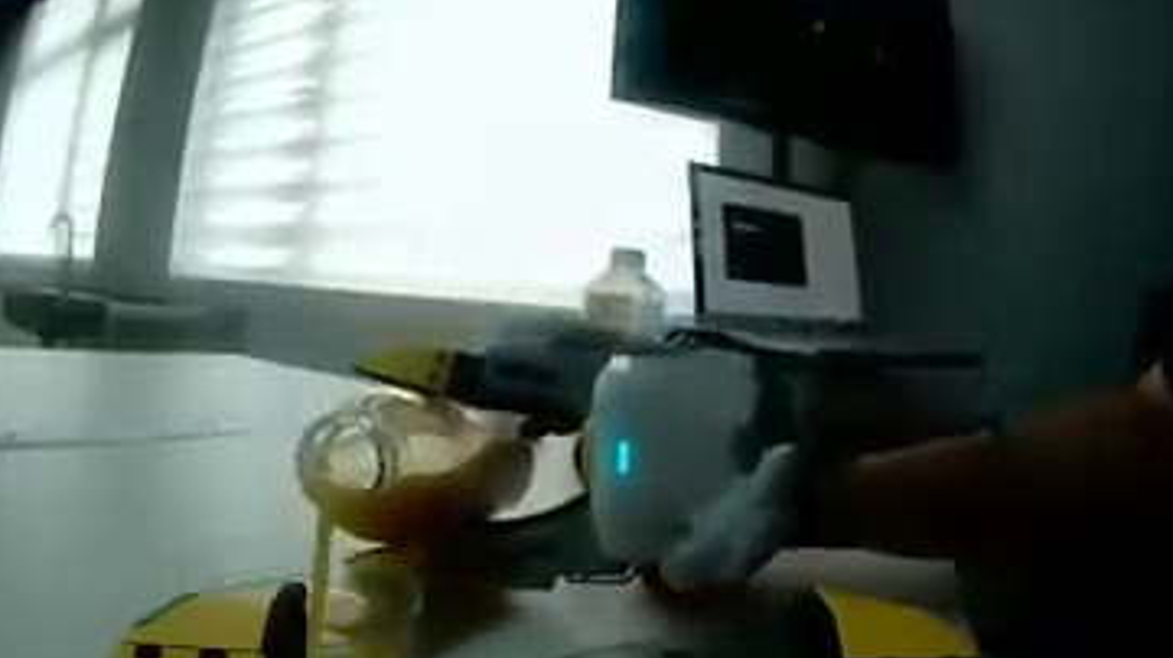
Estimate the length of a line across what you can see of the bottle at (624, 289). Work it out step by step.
True size ≈ 8.8 cm
Opposite edges: (590, 281), (666, 300)
Apparent size = sqrt((666 - 590)^2 + (300 - 281)^2) = 78 px
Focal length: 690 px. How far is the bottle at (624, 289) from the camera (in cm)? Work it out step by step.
Depth = focal length * true size / apparent size = 690 * 8.8 / 78 = 77.8 cm
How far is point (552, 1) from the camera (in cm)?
154.8
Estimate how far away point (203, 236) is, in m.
2.100
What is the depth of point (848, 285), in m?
1.109
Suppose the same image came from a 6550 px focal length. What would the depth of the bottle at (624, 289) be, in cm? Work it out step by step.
Depth = focal length * true size / apparent size = 6550 * 8.8 / 78 = 739.0 cm
